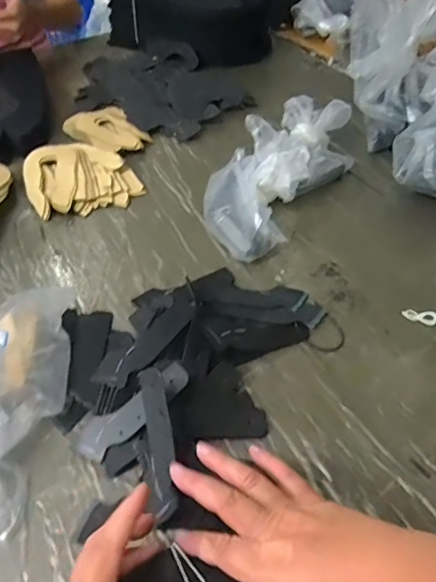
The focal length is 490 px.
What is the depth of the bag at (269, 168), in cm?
68.7
